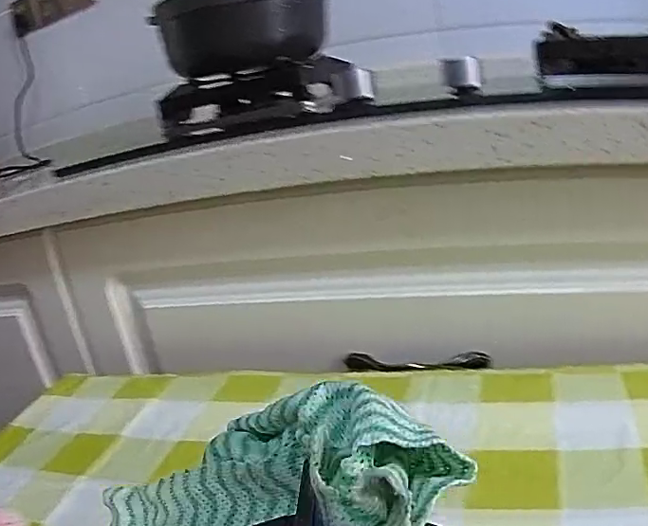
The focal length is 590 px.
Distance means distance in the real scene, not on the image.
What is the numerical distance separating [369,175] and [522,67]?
0.621 meters

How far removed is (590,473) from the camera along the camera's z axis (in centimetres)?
31.2

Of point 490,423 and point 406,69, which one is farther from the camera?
point 406,69

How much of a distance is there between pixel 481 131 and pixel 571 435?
0.216 m

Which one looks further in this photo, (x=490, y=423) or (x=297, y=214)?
(x=297, y=214)

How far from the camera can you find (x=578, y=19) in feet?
2.770

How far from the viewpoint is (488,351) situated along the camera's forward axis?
477 millimetres

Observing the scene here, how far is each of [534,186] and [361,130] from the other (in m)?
0.134

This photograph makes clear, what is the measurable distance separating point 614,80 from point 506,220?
241 millimetres

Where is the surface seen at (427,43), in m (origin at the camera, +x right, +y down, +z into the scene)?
(0.171, -0.378, 0.938)

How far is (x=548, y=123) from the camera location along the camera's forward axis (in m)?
0.374

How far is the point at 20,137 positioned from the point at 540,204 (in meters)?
1.245

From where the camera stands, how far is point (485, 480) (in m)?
0.330

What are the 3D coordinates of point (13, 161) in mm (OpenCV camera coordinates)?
(-742, -263, 1257)

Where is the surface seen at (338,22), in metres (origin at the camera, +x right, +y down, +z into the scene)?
(0.022, -0.426, 0.971)

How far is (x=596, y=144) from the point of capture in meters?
0.367

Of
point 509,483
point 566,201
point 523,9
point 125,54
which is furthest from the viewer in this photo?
point 125,54

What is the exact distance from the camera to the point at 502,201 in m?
0.427

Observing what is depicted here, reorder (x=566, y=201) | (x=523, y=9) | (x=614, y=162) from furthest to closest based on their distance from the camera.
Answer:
1. (x=523, y=9)
2. (x=566, y=201)
3. (x=614, y=162)

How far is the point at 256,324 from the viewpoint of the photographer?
53.8cm

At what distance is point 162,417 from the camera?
0.471 m

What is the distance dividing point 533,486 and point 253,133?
36.3cm

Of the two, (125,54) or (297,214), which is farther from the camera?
(125,54)
